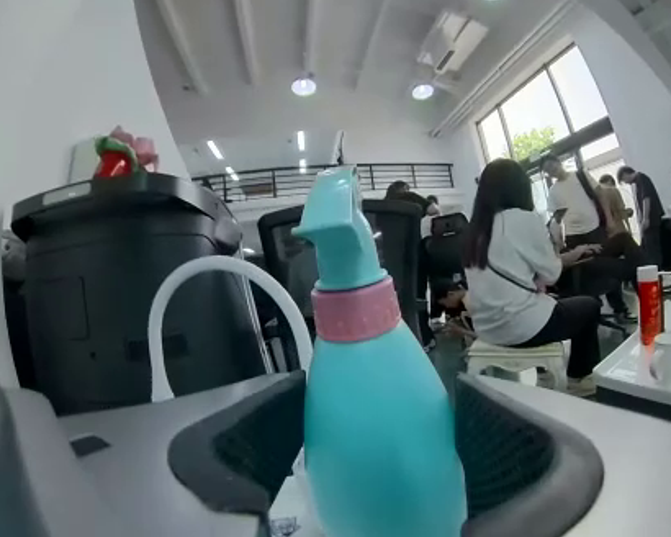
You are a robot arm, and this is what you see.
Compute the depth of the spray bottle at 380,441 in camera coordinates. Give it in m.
Looks like 0.073 metres.
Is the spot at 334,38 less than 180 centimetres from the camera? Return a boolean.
False
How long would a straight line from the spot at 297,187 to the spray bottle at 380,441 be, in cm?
They're about 674.6 centimetres apart.
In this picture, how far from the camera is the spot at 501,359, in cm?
Looks like 77.4 centimetres.
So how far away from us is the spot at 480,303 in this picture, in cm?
It's about 82.5 centimetres away.
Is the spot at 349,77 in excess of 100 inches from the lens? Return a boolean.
True
